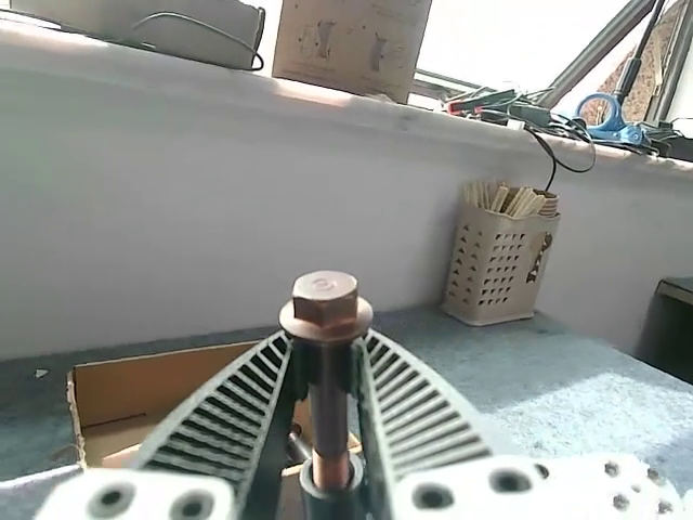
**Work out how far the bolt @ (326, 309) is from the spot at pixel (289, 192).**
429 mm.

**What's the camera's distance to the spot at pixel (289, 192)?**
521 mm.

**Distance of the spot at pixel (65, 351) from the lens?**
450 mm.

